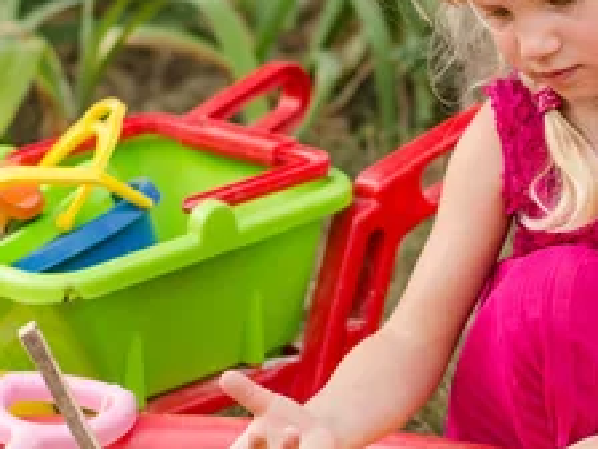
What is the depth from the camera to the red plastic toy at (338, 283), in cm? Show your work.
Edge pixels: (474, 112), (195, 416)
Physical size across the line of sight ~ 28.5 cm
Size in pixels = sqrt((474 - 195)**2 + (416 - 112)**2) = 413 px
Focal length ~ 3690 px
Depth = focal length * physical size / size in pixels = 3690 * 28.5 / 413 = 254.6 cm
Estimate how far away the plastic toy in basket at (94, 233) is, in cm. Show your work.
Edge pixels: (23, 272), (155, 186)
Physical size across the line of sight ~ 10.5 cm
Size in pixels = sqrt((155 - 23)**2 + (272 - 186)**2) = 158 px
Depth = focal length * physical size / size in pixels = 3690 * 10.5 / 158 = 245.2 cm
